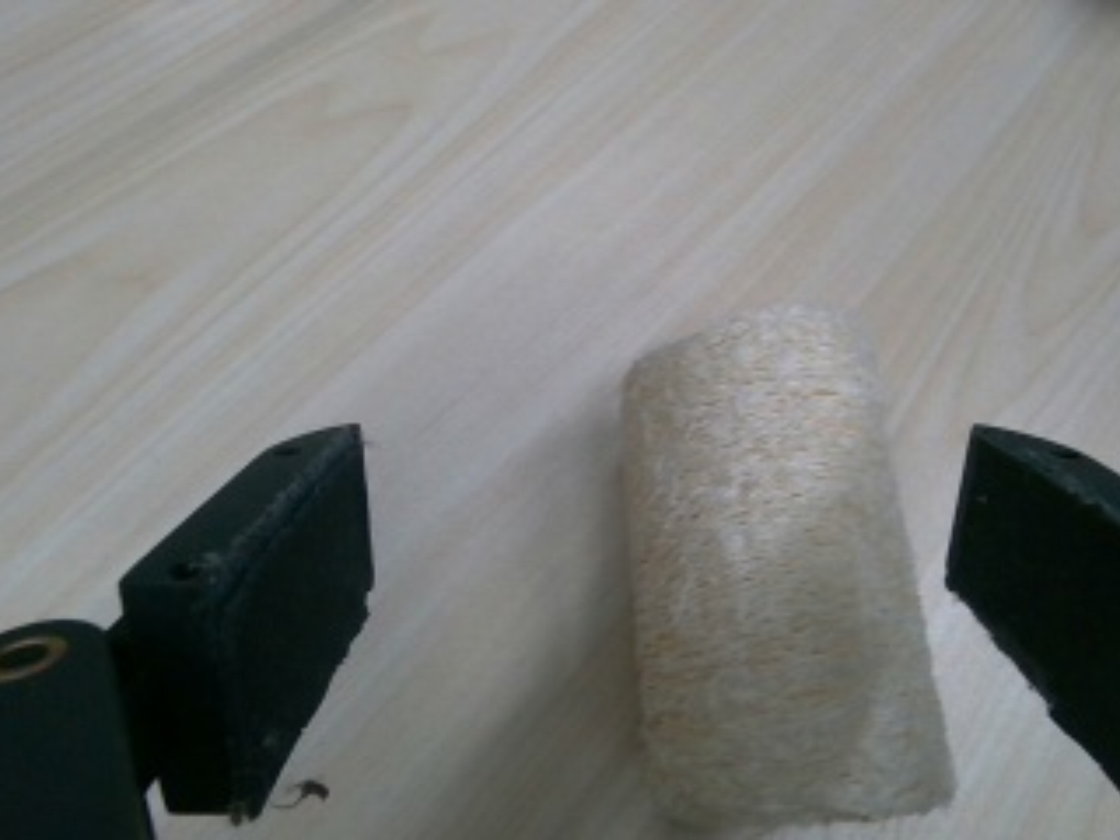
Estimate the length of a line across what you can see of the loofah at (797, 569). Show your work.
Real span ≈ 4.5 cm
Edge pixels: (636, 599), (908, 549)
Apparent span = √((908 − 636)² + (599 − 549)²) = 277 px
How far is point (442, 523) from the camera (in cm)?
16.1
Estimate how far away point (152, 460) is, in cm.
16.1
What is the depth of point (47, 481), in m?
0.157
